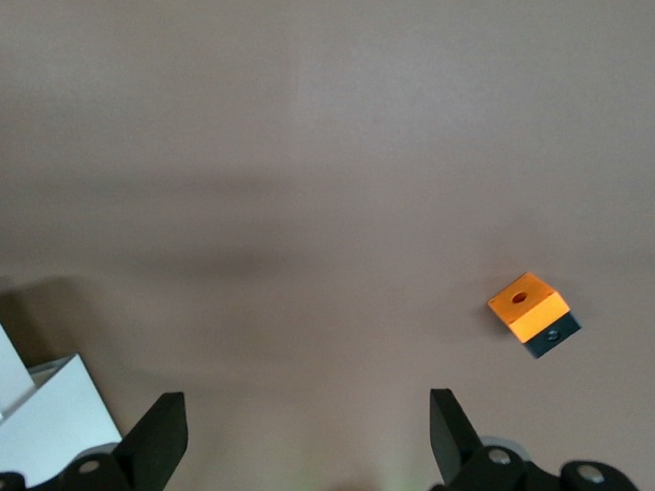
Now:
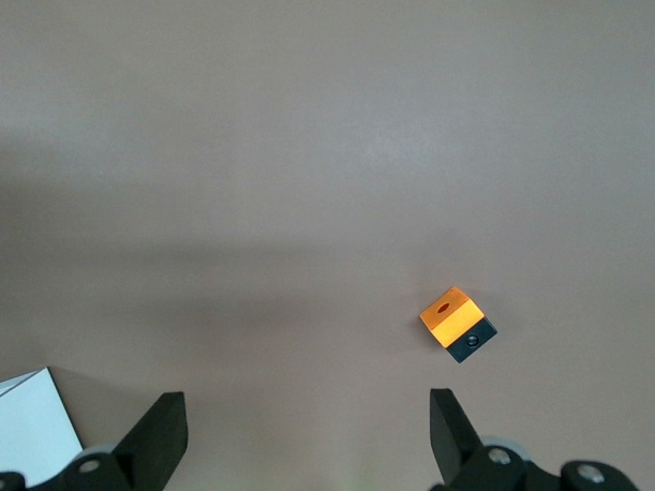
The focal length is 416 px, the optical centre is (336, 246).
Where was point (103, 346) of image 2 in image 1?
[138, 332]
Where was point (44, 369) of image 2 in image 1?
[76, 355]
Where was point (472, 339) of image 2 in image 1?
[552, 333]
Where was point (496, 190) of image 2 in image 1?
[587, 165]
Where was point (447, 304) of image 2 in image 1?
[524, 294]
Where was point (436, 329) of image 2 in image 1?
[515, 323]
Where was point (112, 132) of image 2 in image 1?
[141, 88]
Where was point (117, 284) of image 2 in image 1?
[152, 265]
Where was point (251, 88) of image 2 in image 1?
[310, 36]
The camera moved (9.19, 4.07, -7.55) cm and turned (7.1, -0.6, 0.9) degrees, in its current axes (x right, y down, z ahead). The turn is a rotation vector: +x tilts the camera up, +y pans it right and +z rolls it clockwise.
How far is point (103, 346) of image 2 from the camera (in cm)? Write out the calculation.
Same point in image 1: (138, 332)
Lens distortion: small
Without the rotation = (138, 332) rotated by (-7.1, 0.6, -0.9) degrees = (138, 390)
Shift in y = 390 - 346 = 44 px
Pixels from centre = 390 - 246 = 144 px
Depth = (focal length * move down - pixels from centre * move ahead) / shift = (416 * 4.07 - 144 * (-7.55)) / 44 = (1693.12 - (-1087.2)) / 44 = 2780.32 / 44 = 63.2 cm
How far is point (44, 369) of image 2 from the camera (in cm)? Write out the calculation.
Same point in image 1: (76, 355)
Lens distortion: small
Without the rotation = (76, 355) rotated by (-7.1, 0.6, -0.9) degrees = (73, 416)
Shift in y = 416 - 369 = 47 px
Pixels from centre = 416 - 246 = 170 px
Depth = (focal length * move down - pixels from centre * move ahead) / shift = (416 * 4.07 - 170 * (-7.55)) / 47 = (1693.12 - (-1283.5)) / 47 = 2976.62 / 47 = 63.3 cm
